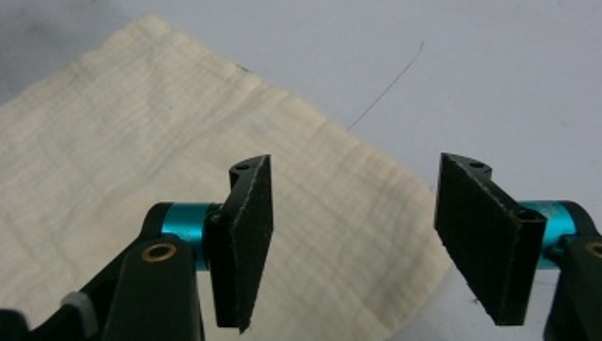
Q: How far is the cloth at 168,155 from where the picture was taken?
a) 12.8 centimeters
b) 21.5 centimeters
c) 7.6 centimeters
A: b) 21.5 centimeters
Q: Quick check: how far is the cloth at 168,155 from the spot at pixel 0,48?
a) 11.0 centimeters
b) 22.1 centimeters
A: b) 22.1 centimeters
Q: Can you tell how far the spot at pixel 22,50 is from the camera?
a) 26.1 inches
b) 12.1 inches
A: b) 12.1 inches
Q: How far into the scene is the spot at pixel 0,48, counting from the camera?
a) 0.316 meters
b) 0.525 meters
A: a) 0.316 meters
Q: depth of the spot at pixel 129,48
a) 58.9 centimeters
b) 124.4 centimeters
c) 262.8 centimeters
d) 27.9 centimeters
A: d) 27.9 centimeters
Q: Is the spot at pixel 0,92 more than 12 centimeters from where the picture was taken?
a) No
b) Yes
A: b) Yes
